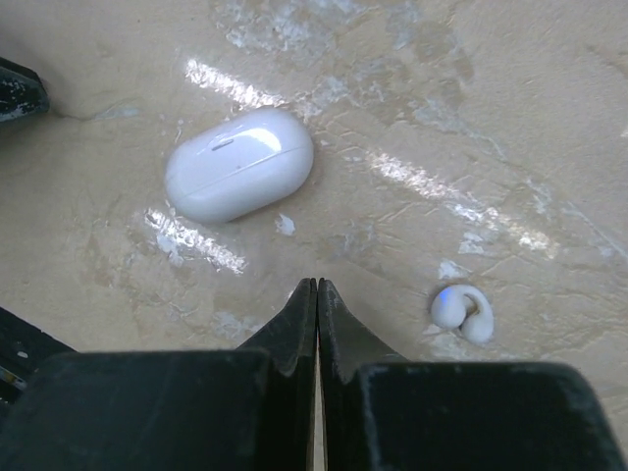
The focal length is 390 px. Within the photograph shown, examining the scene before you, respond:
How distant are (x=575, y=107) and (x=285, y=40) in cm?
13.2

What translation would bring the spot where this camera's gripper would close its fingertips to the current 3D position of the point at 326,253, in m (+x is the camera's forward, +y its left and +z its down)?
(0.031, -0.003, -0.012)

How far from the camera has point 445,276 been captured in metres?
0.174

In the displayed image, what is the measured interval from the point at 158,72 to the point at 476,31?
0.488 ft

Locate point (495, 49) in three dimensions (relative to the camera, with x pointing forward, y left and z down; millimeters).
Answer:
(168, -76, -84)

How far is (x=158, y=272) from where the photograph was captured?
7.46 inches

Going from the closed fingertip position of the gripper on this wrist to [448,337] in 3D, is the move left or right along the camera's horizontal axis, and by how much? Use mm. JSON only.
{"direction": "right", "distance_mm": 59}

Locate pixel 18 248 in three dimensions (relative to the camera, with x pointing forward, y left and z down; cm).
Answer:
(19.8, 15.7, 0.4)

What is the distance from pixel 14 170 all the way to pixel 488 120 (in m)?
0.234

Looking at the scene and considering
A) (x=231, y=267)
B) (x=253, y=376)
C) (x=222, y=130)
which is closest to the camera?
(x=253, y=376)

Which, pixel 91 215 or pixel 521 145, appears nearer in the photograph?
pixel 521 145

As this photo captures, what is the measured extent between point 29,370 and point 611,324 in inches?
11.12

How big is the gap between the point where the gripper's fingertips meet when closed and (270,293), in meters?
0.042

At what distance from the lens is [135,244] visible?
0.190 meters

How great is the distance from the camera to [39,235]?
196 mm

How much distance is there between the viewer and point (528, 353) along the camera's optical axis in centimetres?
17.2

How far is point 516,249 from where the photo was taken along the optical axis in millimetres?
170

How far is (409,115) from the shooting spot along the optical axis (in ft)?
0.569

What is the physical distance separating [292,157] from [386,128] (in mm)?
48

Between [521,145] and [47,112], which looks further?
[47,112]

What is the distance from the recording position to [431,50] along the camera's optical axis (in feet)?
0.561

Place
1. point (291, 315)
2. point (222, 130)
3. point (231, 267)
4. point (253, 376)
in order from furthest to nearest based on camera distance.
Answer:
point (231, 267) → point (222, 130) → point (291, 315) → point (253, 376)

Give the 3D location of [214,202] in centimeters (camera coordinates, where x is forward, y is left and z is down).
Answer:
(16.1, 4.5, -1.6)

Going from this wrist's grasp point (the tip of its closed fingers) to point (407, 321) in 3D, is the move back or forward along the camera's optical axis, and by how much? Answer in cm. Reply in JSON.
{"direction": "forward", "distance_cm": 2.8}

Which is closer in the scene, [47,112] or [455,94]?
[455,94]

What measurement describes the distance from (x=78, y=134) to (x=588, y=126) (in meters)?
0.239

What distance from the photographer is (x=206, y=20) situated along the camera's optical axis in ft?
0.597
